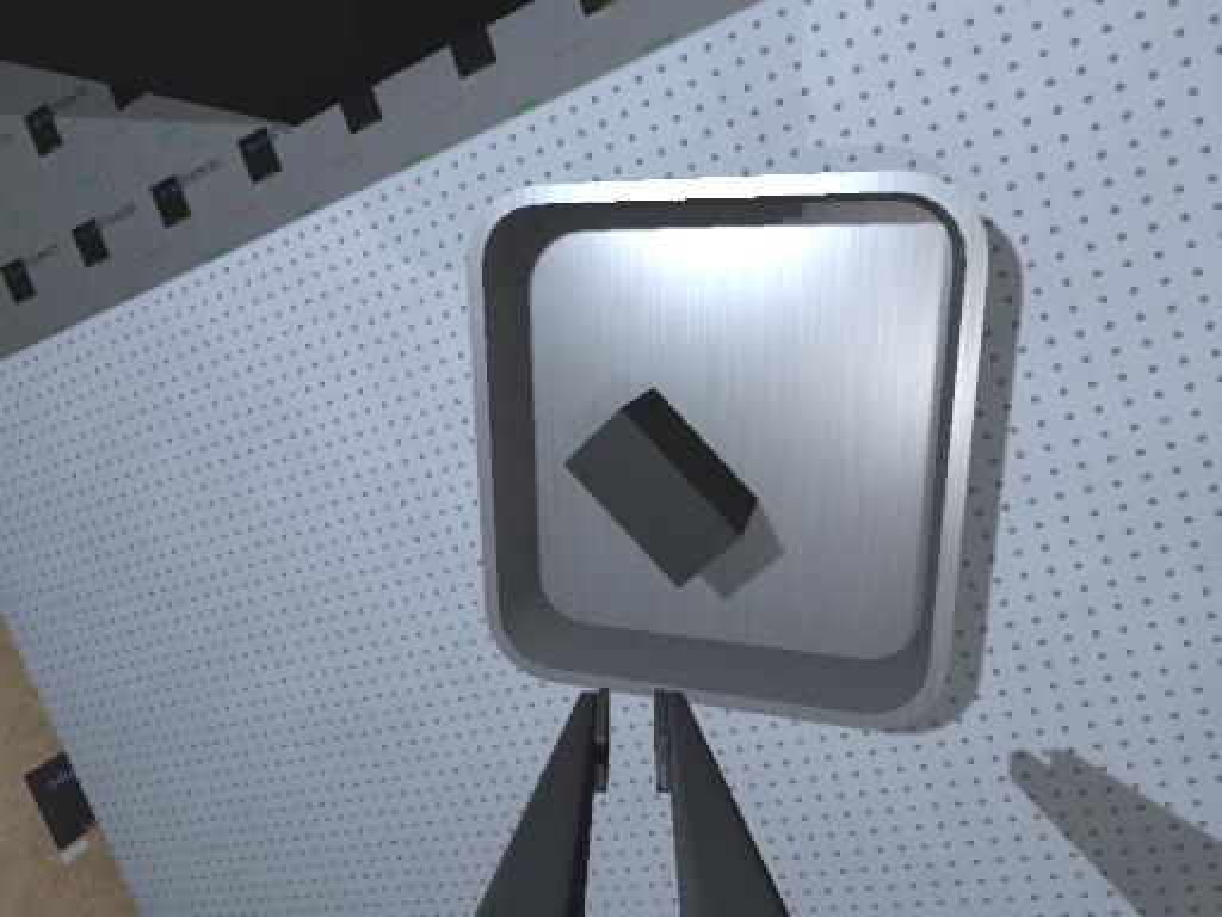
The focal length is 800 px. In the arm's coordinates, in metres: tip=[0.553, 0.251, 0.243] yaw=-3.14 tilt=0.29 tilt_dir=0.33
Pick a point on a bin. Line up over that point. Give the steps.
Bin: at (779, 397)
Where the gripper would land: (790, 405)
Offset right in the image ≈ -0.006 m
Offset up in the image ≈ 0.004 m
Image right, in the arm's axes = (cos(yaw), sin(yaw)) = (cos(-3.14), sin(-3.14)) = (-1.000, -0.002)
Image up, in the arm's axes = (-sin(yaw), cos(yaw)) = (0.002, -1.000)
Move = offset right × image right + offset up × image up = -0.006 × (-1.000, -0.002) + 0.004 × (0.002, -1.000) = (0.006, -0.004) m
Goal = tip + move = (0.553, 0.251) + (0.006, -0.004) = (0.559, 0.247) m
Distance to move = √(0.006² + (-0.004)²) = 0.007 m
Lined up to begin with (within 0.02 m)? 0.007 < 0.02, so yes
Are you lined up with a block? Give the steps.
Block: at (664, 485)
Where the gripper would land: (790, 405)
Offset right in the image ≈ -0.051 m
Offset up in the image ≈ -0.029 m
Image right, in the arm's axes = (cos(yaw), sin(yaw)) = (cos(-3.14), sin(-3.14)) = (-1.000, -0.002)
Image up, in the arm's axes = (-sin(yaw), cos(yaw)) = (0.002, -1.000)
Move = offset right × image right + offset up × image up = -0.051 × (-1.000, -0.002) + (-0.029) × (0.002, -1.000) = (0.051, 0.029) m
Goal = tip + move = (0.553, 0.251) + (0.051, 0.029) = (0.604, 0.280) m
Distance to move = √(0.051² + 0.029²) = 0.059 m
Lined up (within 0.02 m)? 0.059 ≥ 0.02, so no
